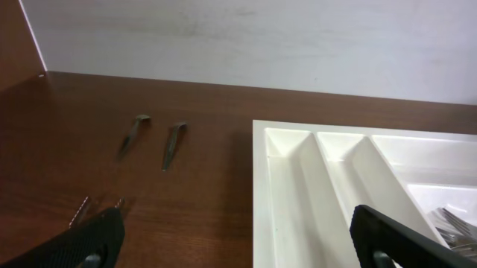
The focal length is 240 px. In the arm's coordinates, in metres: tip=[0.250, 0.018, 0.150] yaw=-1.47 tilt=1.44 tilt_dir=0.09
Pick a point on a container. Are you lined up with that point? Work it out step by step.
Container: at (299, 194)
Spot straight below the gripper: below the picture
Offset right in the picture: about 0.090 m
Offset up in the picture: about 0.163 m
Picture right, in the arm's axes = (cos(yaw), sin(yaw)) = (cos(-1.47), sin(-1.47)) = (0.101, -0.995)
Picture up, in the arm's axes = (-sin(yaw), cos(yaw)) = (0.995, 0.101)
Move = offset right * picture right + offset up * picture up = 0.090 * (0.101, -0.995) + 0.163 * (0.995, 0.101) = (0.171, -0.073) m
New position = tip + move = (0.250, 0.018) + (0.171, -0.073) = (0.421, -0.055) m
Length of the move = sqrt(0.171^2 + (-0.073)^2) = 0.186 m
Lined up (within 0.02 m)? 0.186 >= 0.02, so no
